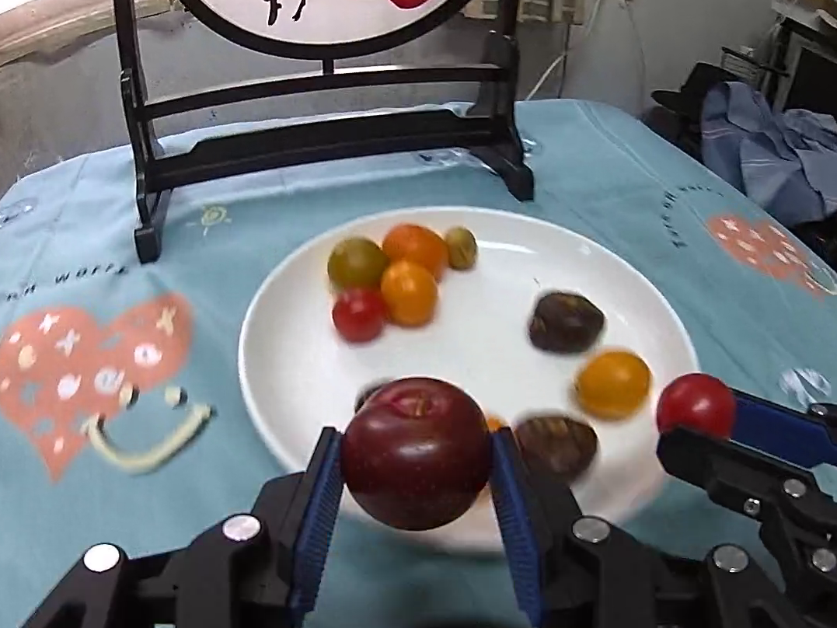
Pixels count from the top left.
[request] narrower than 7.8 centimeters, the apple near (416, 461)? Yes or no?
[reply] yes
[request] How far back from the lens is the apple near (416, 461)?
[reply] roughly 10.3 centimeters
